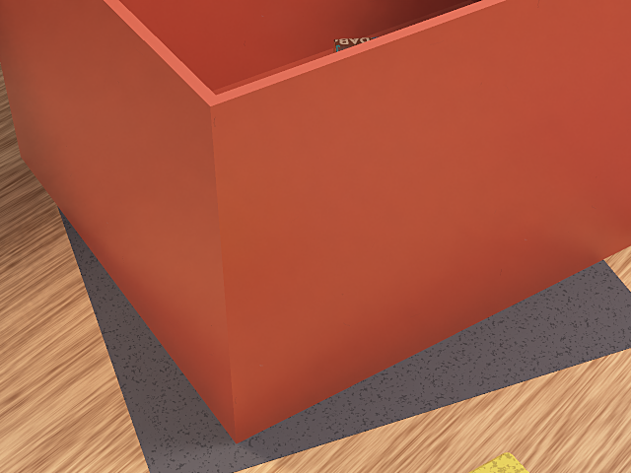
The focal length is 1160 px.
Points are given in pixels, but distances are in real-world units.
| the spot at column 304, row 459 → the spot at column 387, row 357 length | 8.0 centimetres. |
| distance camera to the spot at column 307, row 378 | 62.6 centimetres. |
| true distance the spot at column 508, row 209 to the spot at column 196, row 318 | 18.2 centimetres. |
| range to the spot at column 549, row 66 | 58.8 centimetres. |
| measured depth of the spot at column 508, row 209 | 64.0 centimetres. |
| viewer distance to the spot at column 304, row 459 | 61.6 centimetres. |
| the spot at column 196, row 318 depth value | 60.1 centimetres. |
